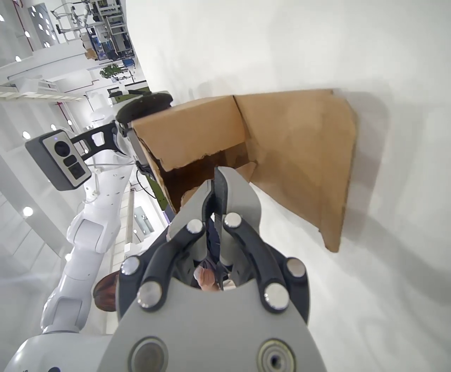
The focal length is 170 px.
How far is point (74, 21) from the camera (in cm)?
334.1
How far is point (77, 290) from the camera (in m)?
0.414
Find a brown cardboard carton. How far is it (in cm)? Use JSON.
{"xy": [298, 137], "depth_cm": 9.1}
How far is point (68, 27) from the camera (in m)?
3.463
